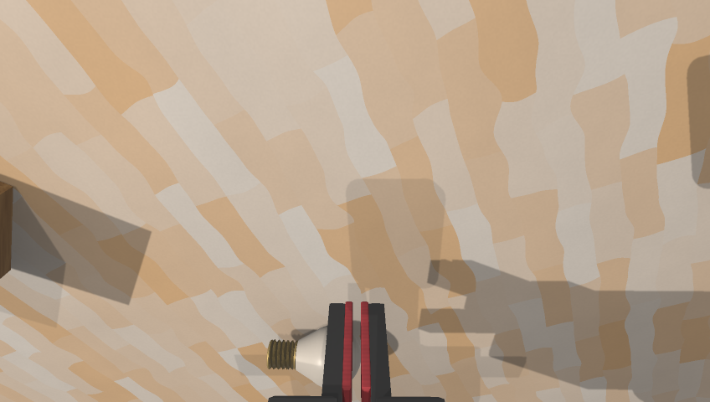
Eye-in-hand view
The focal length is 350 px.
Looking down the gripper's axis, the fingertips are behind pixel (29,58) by 3 cm.
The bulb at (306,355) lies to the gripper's left.
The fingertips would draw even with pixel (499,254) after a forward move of 3 cm.
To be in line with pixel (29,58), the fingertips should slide 9 cm left.
